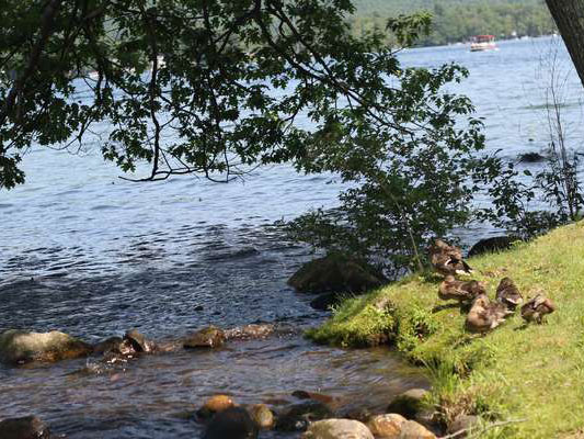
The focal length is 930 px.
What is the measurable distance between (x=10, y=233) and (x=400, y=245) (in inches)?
533

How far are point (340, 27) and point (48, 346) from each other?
6.43 meters

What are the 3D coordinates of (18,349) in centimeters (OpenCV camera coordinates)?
(-318, 151, 1097)

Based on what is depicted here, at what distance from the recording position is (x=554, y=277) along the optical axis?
876cm

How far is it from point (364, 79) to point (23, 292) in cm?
693

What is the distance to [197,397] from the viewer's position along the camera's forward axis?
888 centimetres

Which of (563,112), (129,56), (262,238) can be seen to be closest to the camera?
(129,56)

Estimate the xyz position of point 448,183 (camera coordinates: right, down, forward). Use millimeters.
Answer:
(2157, -490, 12766)

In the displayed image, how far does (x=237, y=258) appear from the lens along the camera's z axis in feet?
56.9

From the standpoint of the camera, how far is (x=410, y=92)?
45.9 feet

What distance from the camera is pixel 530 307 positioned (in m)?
7.65

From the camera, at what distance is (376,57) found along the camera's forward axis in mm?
14057

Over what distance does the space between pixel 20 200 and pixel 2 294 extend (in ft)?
42.1

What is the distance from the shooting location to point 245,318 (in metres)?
12.6

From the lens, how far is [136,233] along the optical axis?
71.1 feet

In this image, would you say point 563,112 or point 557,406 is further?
point 563,112

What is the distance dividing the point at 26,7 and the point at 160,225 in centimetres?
999

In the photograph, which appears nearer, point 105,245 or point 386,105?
point 386,105

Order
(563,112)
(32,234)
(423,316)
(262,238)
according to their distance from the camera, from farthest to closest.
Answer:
1. (563,112)
2. (32,234)
3. (262,238)
4. (423,316)

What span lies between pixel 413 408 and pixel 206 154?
799 centimetres

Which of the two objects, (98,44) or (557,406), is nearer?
(557,406)

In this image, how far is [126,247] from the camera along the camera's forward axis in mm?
19812

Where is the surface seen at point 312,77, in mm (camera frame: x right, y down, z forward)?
(311, -2118, 13912)
